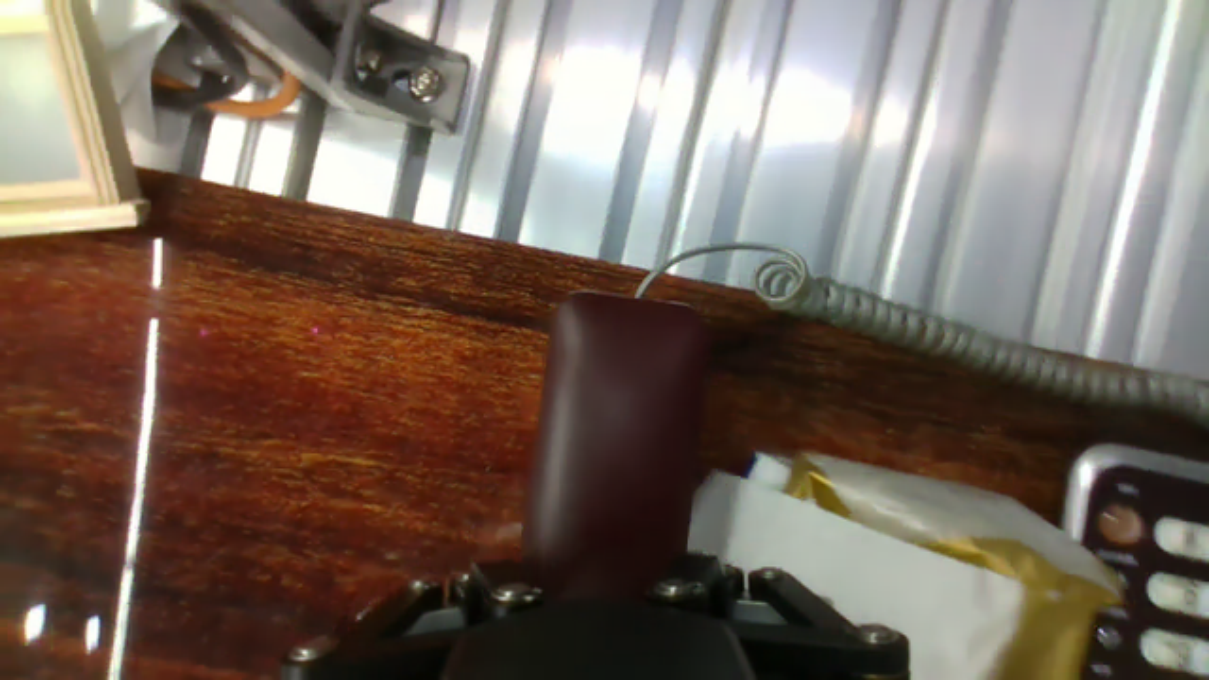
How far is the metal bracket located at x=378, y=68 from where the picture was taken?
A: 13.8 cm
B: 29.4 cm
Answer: B: 29.4 cm
